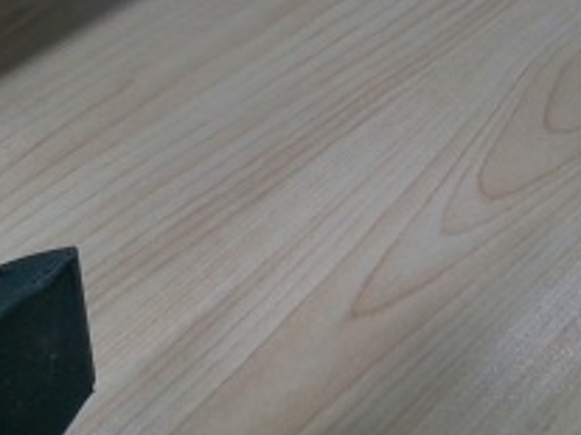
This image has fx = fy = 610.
[INFO] pixel 472,169 behind pixel 298,338 (depth): 3.8 centimetres
[INFO] Distance (pixel 298,338, the table @ 397,152): 9.3 centimetres
[INFO] the table @ 397,152 depth (from camera): 25.2 centimetres
[INFO] pixel 268,357 distance to camera: 19.9 centimetres
[INFO] measured depth of pixel 57,96: 31.7 centimetres
